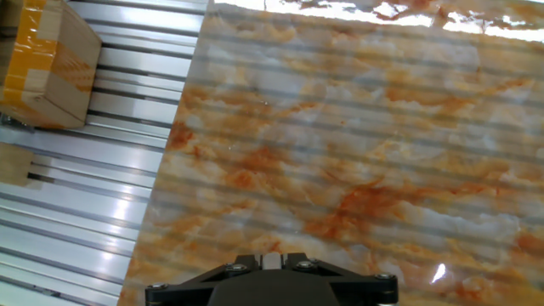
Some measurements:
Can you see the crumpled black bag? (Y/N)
N
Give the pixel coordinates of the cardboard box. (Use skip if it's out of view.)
column 42, row 63
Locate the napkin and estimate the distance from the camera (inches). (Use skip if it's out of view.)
skip
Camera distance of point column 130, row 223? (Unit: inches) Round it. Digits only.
23
